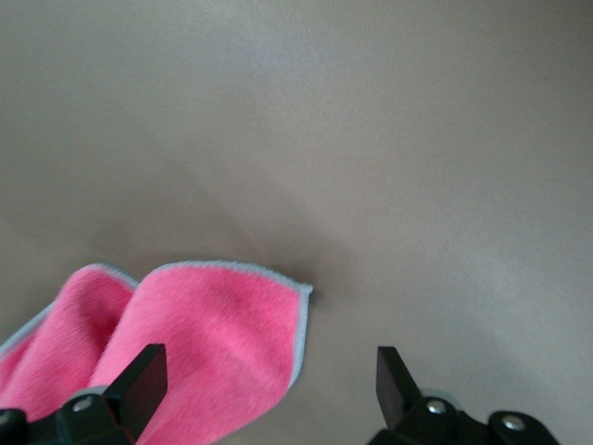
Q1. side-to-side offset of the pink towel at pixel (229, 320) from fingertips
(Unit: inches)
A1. Left 1 in.

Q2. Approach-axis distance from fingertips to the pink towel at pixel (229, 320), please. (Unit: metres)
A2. 0.03 m.

